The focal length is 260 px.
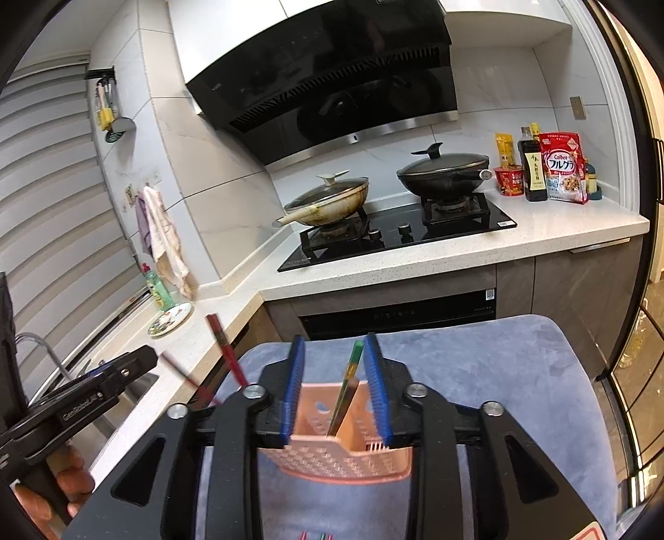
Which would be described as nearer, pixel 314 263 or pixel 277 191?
pixel 314 263

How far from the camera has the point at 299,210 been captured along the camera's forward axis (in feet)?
2.451

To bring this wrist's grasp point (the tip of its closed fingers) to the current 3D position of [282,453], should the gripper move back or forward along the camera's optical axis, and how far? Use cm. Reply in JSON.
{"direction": "forward", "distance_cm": 10.8}

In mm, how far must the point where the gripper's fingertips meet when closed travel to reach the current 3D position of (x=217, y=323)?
198

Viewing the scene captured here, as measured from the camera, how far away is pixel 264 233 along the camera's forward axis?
3.573ft

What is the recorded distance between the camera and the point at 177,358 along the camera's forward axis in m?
0.555

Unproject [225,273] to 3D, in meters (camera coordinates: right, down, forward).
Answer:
(-0.373, -0.022, 0.839)

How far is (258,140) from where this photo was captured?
3.161 ft

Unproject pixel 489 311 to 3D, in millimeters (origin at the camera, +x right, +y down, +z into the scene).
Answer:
(438, 91, 628)

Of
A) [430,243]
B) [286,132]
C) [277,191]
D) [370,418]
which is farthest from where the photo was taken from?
[277,191]

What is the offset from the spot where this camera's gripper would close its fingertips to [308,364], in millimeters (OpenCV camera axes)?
(-51, 134, 369)

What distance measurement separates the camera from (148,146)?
0.617 m

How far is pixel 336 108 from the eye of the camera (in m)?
0.840

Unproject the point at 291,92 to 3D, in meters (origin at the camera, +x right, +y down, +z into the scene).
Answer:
(-0.152, -0.667, 0.737)

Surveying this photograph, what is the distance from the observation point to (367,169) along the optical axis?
1070mm

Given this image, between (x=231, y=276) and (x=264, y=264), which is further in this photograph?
(x=264, y=264)

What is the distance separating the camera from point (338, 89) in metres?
0.766

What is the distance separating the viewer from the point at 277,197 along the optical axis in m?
1.227

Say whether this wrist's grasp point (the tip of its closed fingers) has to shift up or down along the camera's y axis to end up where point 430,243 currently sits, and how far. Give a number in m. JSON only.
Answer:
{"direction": "up", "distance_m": 0.134}

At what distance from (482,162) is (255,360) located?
0.820 metres

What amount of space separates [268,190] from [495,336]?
1.118 meters

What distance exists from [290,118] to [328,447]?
1059 mm

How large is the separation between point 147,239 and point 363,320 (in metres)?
0.800

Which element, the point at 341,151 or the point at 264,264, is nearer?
the point at 264,264

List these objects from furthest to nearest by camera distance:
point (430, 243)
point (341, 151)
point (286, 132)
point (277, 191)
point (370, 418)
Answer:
point (277, 191), point (341, 151), point (286, 132), point (430, 243), point (370, 418)

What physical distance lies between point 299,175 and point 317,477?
1179 mm

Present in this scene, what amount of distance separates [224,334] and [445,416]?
26.6cm
